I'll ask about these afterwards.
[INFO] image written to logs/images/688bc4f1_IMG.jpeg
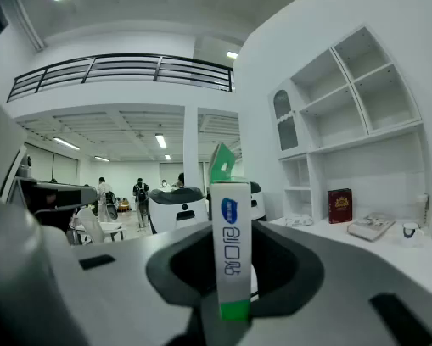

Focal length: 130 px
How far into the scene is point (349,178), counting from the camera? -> ~0.63 m
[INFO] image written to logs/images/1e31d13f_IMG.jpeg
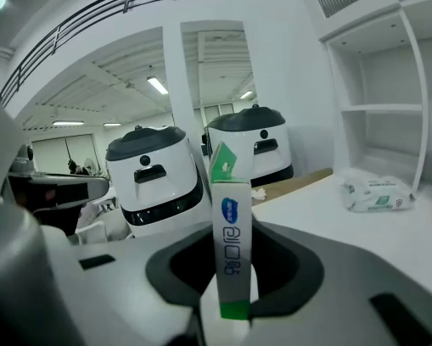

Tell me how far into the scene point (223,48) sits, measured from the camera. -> ~1.88 m
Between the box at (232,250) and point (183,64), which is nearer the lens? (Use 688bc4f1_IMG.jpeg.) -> the box at (232,250)
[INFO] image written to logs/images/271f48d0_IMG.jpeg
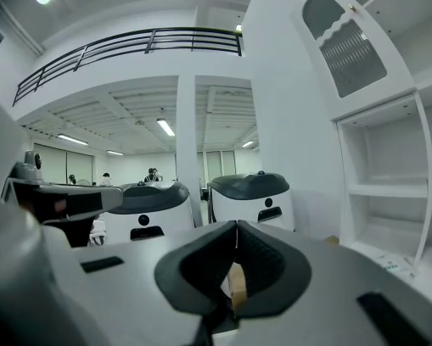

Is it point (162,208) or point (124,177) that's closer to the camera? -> point (162,208)
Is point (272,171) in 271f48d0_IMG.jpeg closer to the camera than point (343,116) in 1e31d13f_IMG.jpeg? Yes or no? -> no
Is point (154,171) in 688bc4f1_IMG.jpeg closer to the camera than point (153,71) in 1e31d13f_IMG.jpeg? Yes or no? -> no
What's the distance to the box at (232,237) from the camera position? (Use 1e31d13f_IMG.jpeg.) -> ~0.09 m
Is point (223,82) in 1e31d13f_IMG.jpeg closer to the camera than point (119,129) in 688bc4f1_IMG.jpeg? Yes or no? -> no
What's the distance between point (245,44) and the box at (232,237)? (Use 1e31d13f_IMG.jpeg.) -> ~3.10 m
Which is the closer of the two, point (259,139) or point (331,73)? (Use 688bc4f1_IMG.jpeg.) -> point (331,73)
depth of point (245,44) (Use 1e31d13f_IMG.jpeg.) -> ~1.75 m
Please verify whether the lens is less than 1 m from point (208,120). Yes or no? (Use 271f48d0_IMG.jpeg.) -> no
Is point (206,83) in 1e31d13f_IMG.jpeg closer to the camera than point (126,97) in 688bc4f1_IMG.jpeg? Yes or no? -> no
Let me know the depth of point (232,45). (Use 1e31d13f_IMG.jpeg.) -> ~1.78 m
